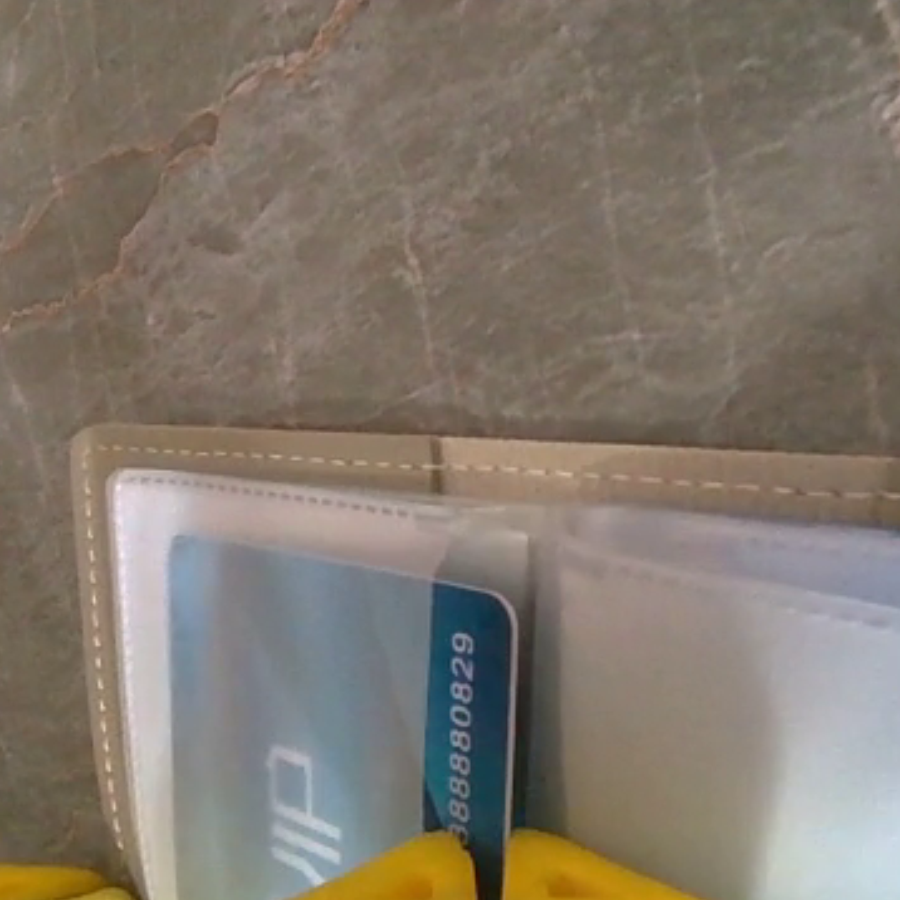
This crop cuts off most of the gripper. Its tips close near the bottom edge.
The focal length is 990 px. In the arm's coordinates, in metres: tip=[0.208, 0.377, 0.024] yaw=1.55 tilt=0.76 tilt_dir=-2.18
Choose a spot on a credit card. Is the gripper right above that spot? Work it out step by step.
Credit card: at (297, 727)
Spot straight below the gripper: (543, 862)
Error right in the image ~ -0.029 m
Error up in the image ~ 0.010 m
Image right, in the arm's axes = (cos(yaw), sin(yaw)) = (cos(1.55), sin(1.55)) = (0.021, 1.000)
Image up, in the arm's axes = (-sin(yaw), cos(yaw)) = (-1.000, 0.021)
Move = error right * image right + error up * image up = -0.029 * (0.021, 1.000) + 0.010 * (-1.000, 0.021) = (-0.011, -0.029) m
Goal = tip + move = (0.208, 0.377) + (-0.011, -0.029) = (0.197, 0.348) m
Length of the move = sqrt((-0.011)**2 + (-0.029)**2) = 0.031 m
Lined up (within 0.02 m)? 0.031 >= 0.02, so no
